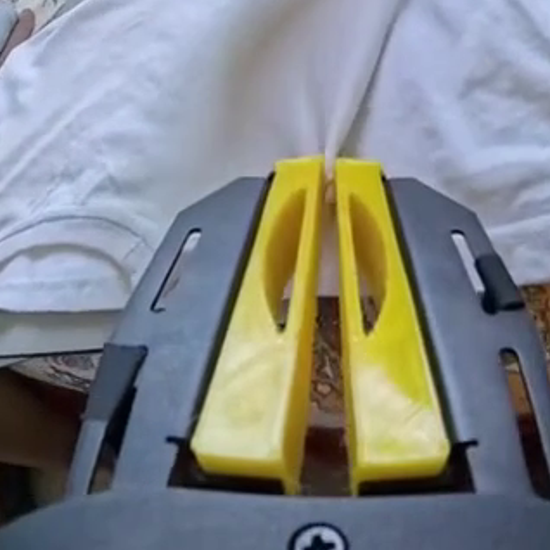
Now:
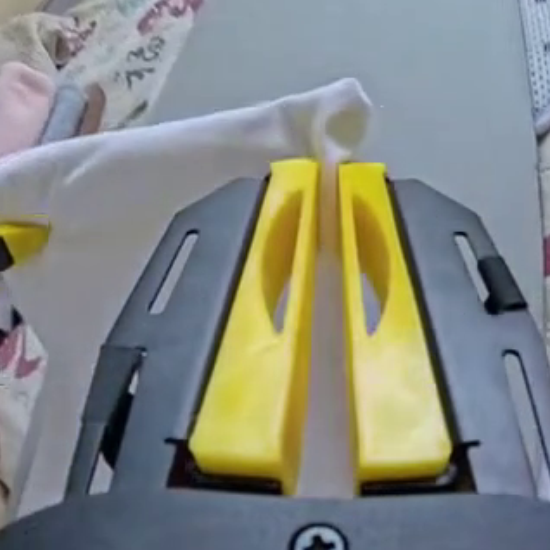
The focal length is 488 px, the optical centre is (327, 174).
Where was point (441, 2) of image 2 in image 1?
out of view
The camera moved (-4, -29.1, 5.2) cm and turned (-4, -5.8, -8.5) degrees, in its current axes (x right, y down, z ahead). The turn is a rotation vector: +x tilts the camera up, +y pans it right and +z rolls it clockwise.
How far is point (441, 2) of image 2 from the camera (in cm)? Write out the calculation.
Same point in image 1: out of view, so can't triangulate
Estimated depth ≈ 44.9 cm
